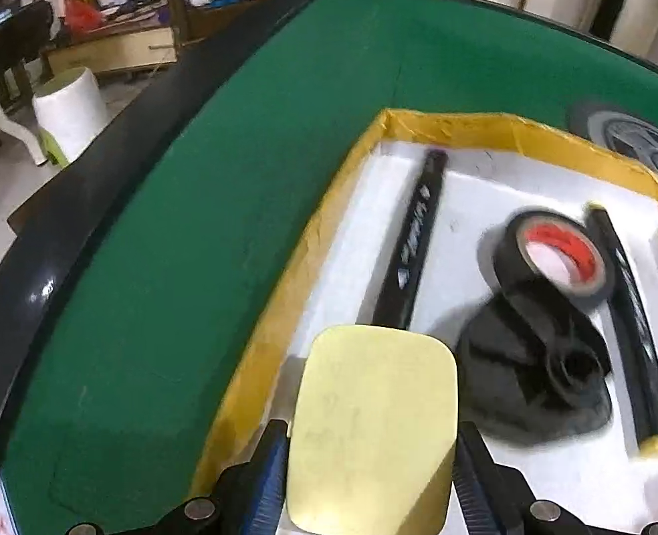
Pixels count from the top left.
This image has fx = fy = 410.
distance from camera to the surface at 116,330 (mm) = 159
which nearer the surface at 91,520 or the surface at 284,200 = surface at 91,520
direct distance the surface at 384,173–the surface at 89,208 (mm) = 161
closest between the surface at 394,147 and the surface at 59,345 = surface at 59,345
